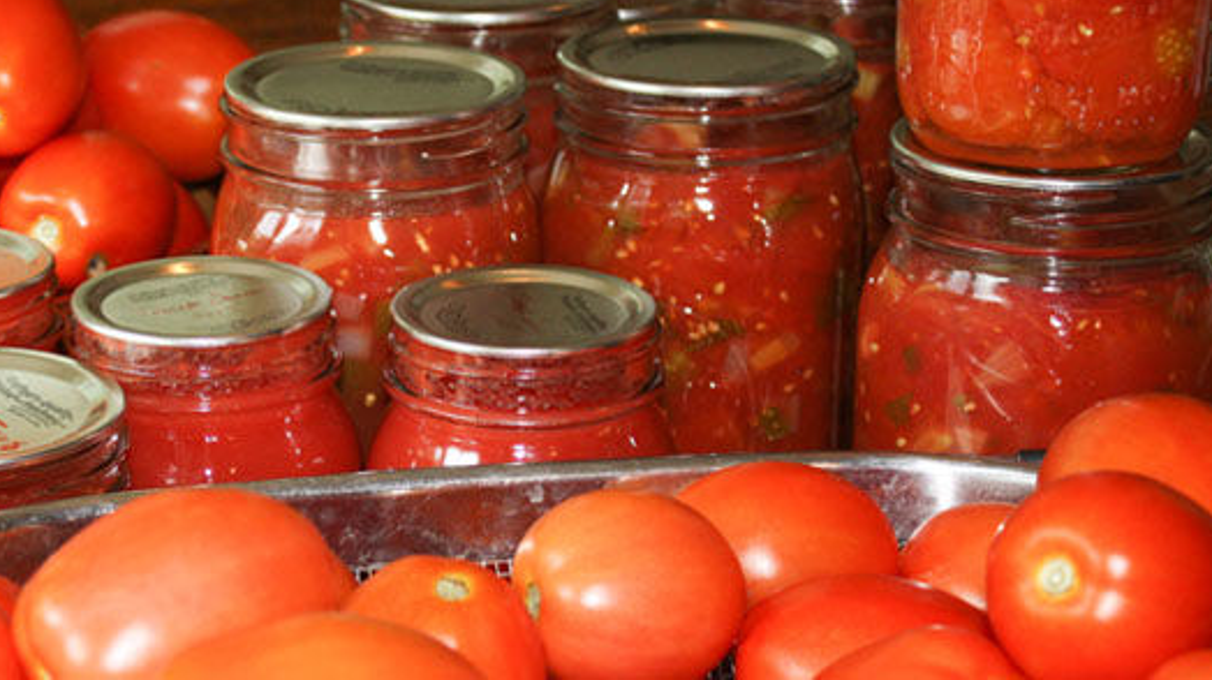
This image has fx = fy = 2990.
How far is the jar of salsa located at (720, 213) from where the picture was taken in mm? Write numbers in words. eight hundred seventy-five millimetres
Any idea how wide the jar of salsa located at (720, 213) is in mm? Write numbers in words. ninety-four millimetres
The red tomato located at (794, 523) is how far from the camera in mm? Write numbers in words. seven hundred eight millimetres
